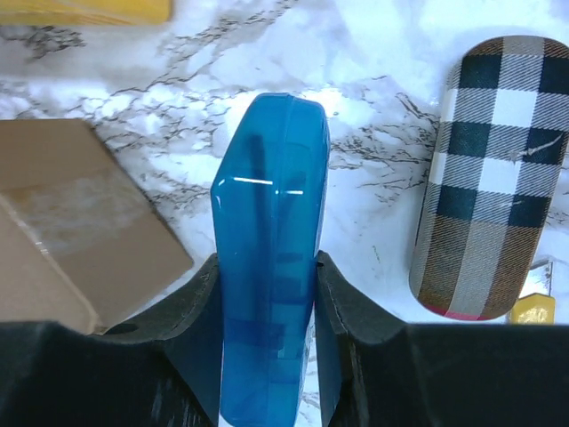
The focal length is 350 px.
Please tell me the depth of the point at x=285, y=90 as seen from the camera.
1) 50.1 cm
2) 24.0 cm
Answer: 2
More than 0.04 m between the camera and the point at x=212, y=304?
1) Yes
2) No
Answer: 1
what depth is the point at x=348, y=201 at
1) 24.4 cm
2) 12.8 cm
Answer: 1
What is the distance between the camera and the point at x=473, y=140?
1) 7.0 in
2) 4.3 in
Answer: 1
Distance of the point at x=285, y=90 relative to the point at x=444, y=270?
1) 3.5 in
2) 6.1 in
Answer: 2
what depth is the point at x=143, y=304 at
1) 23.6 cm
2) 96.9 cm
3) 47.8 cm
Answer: 1
